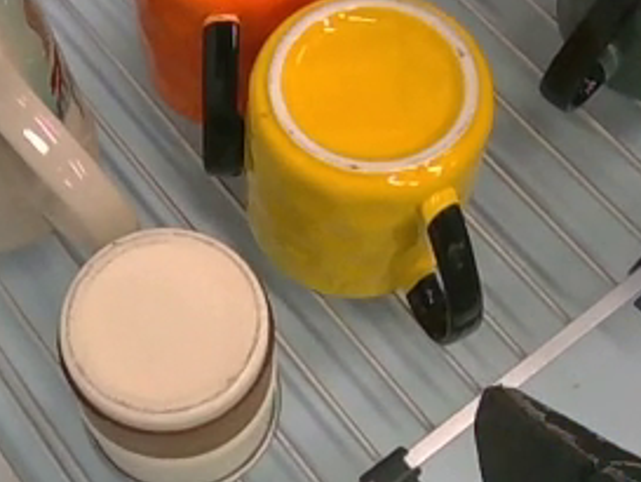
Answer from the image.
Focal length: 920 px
Q1. Can you tell how far the point at (165, 358) is from the camera?
A1. 27.1 cm

Q2. Give me the depth of the point at (550, 1).
A2. 48.0 cm

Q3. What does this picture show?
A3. Several mugs and cups, including a yellow mug with a black handle and a cream cup with a brown band, sit upside down on a wire rack, with dark gripper parts at the edge of the view.

Q4. How far is the yellow cup at (369, 135) from where the picture was taken?
A4. 30.7 cm

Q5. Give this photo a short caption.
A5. Upturned mugs on a wire rack

